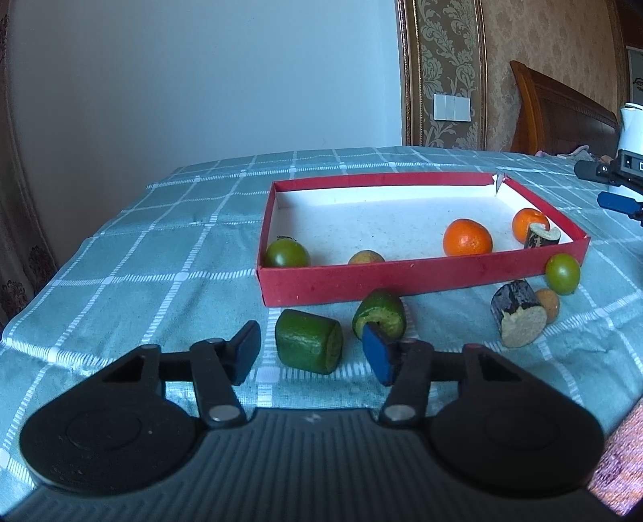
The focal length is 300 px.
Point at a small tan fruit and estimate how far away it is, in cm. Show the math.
Pixel: (366, 257)
Opposite edges: (350, 258), (380, 255)
Apparent span = sqrt((380 - 350)**2 + (258 - 255)**2) = 30 px
Actual span ~ 2.1 cm
Depth = focal length * actual span / apparent span = 300 * 2.1 / 30 = 21.0 cm
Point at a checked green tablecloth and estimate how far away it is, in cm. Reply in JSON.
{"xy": [161, 281], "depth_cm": 23.7}
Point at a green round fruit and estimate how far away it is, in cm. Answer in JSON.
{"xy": [563, 273], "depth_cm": 17.2}
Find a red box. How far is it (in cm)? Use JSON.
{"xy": [402, 281], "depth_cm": 19.2}
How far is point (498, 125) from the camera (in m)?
0.974
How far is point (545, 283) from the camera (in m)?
0.193
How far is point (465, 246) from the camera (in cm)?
20.7
